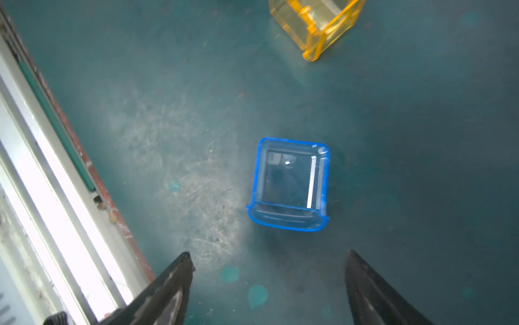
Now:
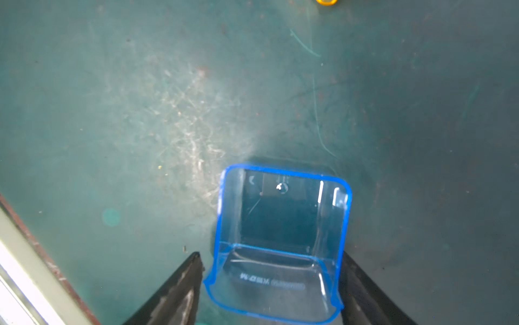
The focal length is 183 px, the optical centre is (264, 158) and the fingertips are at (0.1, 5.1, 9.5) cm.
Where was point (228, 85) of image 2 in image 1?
[255, 102]
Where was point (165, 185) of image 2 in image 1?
[214, 163]
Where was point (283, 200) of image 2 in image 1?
[290, 171]
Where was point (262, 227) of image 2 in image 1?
[276, 191]
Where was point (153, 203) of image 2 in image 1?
[204, 175]
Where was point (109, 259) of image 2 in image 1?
[167, 218]
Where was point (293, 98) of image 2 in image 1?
[294, 109]
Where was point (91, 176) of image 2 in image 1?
[163, 157]
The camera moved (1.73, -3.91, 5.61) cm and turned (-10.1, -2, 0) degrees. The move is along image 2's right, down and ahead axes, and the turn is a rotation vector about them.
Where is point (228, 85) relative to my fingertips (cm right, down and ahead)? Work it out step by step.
Match in image 1: (255, 102)
Lens distortion: small
With the camera's turn undone = (255, 102) rotated by (10.1, 2, 0) degrees = (261, 64)
Shift in x = 261 - 228 = 33 px
Pixels from centre = 261 - 264 = -3 px
Depth = (focal length * move right - pixels from centre * move ahead) / shift = (183 * 1.73 - (-3) * 5.61) / 33 = (316.59 - (-16.83)) / 33 = 333.42 / 33 = 10.1 cm
Right of the camera ~ -2.0 cm
Down from the camera ~ -3.8 cm
From the fingertips = (right, down, depth) - fingertips = (-2.0, -3.8, 10.1) - (0.1, 5.1, 9.5) = (-2.1, -8.9, 0.6) cm
If I closed now, would that point be between the fingertips? no
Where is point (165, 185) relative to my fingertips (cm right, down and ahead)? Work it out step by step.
Match in image 1: (214, 163)
Lens distortion: small
With the camera's turn undone = (214, 163) rotated by (10.1, 2, 0) degrees = (220, 131)
Shift in x = 220 - 165 = 55 px
Pixels from centre = 220 - 264 = -44 px
Depth = (focal length * move right - pixels from centre * move ahead) / shift = (183 * 1.73 - (-44) * 5.61) / 55 = (316.59 - (-246.84)) / 55 = 563.43 / 55 = 10.2 cm
Right of the camera = (x - centre x) * depth / focal length = (165 - 264) * 10.2 / 183 = -5.5 cm
Down from the camera = (y - centre y) * depth / focal length = (185 - 158) * 10.2 / 183 = 1.5 cm
From the fingertips = (right, down, depth) - fingertips = (-5.5, 1.5, 10.2) - (0.1, 5.1, 9.5) = (-5.6, -3.6, 0.7) cm
If I closed now, would that point be between the fingertips? no
